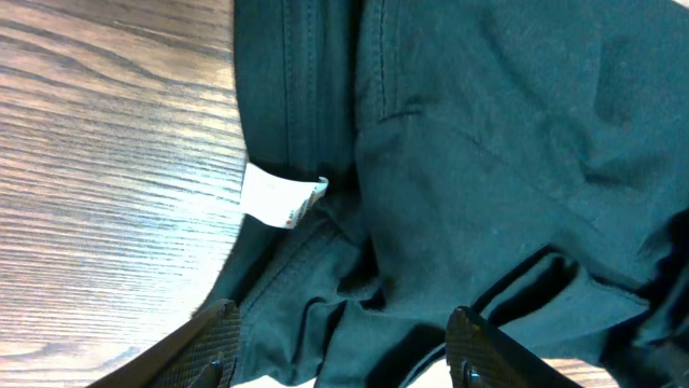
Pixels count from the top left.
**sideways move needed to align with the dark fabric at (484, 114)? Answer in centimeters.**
5.7 centimeters to the right to line up with the dark fabric at (484, 114).

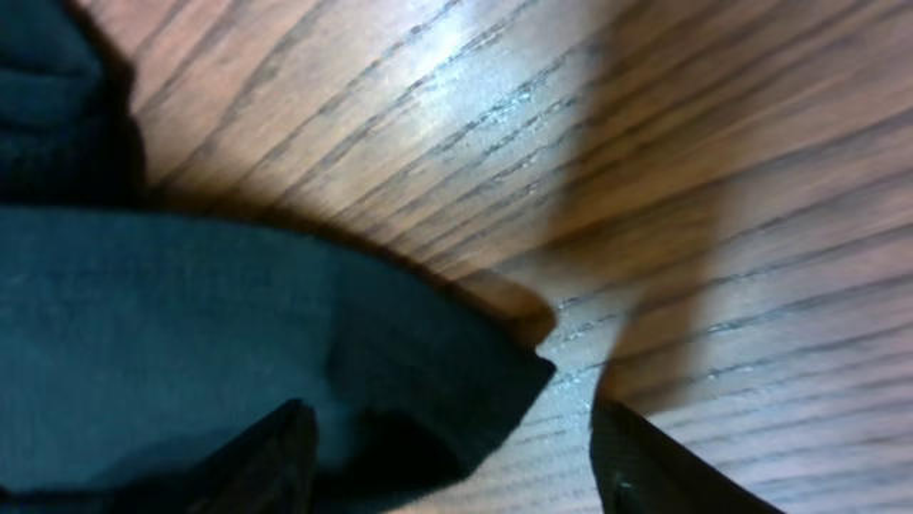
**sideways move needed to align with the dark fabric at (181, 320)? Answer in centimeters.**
5.9 centimeters to the left to line up with the dark fabric at (181, 320).

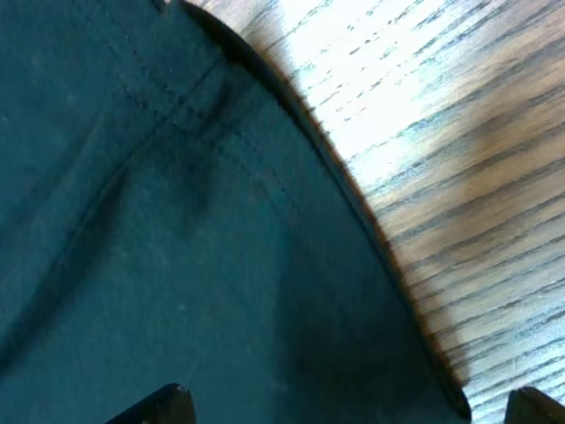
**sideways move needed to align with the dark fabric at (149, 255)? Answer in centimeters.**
6.6 centimeters to the left to line up with the dark fabric at (149, 255).

